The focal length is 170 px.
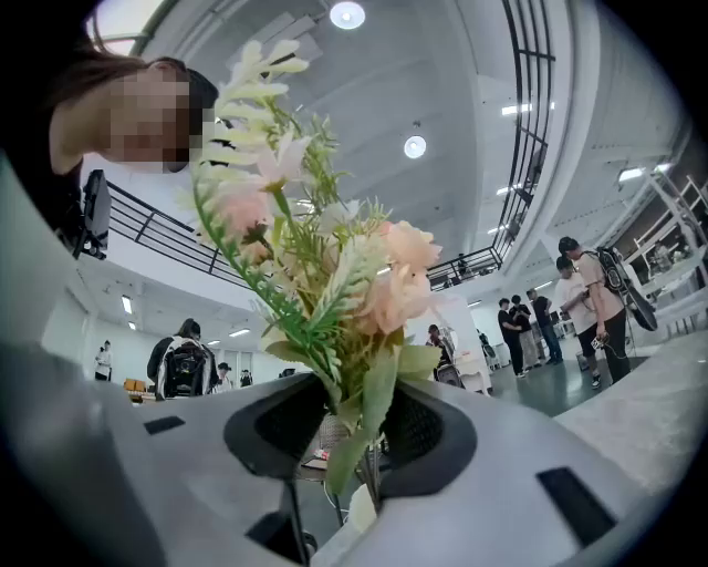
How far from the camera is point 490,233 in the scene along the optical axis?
502.9cm

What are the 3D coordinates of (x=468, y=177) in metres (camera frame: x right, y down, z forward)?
(3.069, -3.010, 3.521)

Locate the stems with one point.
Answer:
[368,471]

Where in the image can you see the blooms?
[332,256]

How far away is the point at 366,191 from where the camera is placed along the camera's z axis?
4456 mm

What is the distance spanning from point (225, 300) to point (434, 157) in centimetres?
568.8

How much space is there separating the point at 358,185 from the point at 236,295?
4.159 metres

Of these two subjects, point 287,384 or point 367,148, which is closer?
point 287,384

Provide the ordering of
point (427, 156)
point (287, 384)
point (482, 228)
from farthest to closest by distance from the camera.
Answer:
point (482, 228)
point (427, 156)
point (287, 384)

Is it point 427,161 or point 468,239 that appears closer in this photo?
point 427,161

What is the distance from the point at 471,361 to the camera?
2.440 metres

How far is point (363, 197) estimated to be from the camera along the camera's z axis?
4641 mm

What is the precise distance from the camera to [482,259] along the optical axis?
4.222 m

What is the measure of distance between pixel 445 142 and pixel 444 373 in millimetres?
4754

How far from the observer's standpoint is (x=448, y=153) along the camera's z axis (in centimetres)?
310.4

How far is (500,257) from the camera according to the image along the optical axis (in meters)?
3.702

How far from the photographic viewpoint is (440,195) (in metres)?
4.297

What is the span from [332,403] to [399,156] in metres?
4.990

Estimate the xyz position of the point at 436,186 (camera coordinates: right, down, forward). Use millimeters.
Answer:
(2327, -2928, 4074)
